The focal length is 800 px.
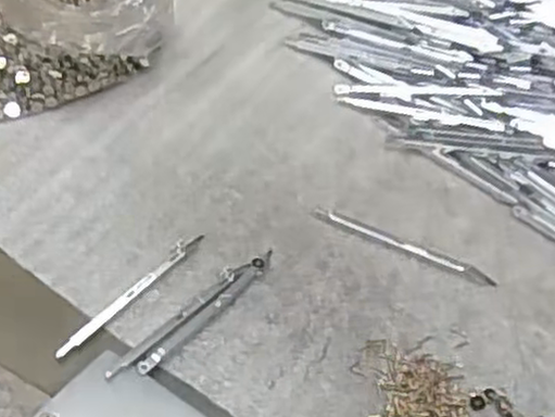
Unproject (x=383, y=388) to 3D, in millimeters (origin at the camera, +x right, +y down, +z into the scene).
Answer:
(47, 80, 358)

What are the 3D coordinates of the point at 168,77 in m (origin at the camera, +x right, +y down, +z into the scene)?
(-0.062, -0.073, 0.451)

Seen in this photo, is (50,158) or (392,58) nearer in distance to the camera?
(50,158)

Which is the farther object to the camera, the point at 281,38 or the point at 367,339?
the point at 281,38

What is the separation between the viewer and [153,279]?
37.3 cm

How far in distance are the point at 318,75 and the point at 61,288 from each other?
202 millimetres

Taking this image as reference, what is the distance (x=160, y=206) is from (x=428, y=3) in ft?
0.667

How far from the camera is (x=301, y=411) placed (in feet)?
1.141

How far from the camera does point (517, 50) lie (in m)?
0.468

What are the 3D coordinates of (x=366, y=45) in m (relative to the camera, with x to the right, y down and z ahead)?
(0.049, -0.093, 0.478)

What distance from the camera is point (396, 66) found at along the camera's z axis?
1.521ft

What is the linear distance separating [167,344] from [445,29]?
24.6 centimetres

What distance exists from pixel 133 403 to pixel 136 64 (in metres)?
0.200

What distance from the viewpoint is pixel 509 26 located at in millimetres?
480

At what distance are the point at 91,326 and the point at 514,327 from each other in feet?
0.657

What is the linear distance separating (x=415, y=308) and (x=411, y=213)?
0.057m

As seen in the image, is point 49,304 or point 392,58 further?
point 392,58

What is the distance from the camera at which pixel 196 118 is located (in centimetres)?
43.8

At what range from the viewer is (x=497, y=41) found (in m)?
0.468

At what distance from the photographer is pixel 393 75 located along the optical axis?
1.530 ft

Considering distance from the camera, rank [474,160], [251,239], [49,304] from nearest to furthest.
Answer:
[49,304], [251,239], [474,160]

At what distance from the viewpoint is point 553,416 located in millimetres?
368

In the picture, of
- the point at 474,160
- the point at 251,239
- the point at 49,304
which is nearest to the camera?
the point at 49,304
